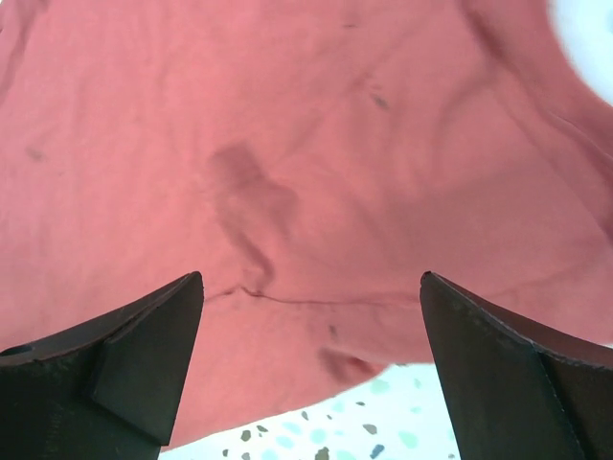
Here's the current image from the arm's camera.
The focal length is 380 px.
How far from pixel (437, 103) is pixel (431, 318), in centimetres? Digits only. 13
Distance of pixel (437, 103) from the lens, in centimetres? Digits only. 21
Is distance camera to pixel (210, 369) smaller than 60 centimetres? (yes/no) Yes.
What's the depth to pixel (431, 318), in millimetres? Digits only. 136
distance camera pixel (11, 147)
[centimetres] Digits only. 32
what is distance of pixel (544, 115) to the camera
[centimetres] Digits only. 20
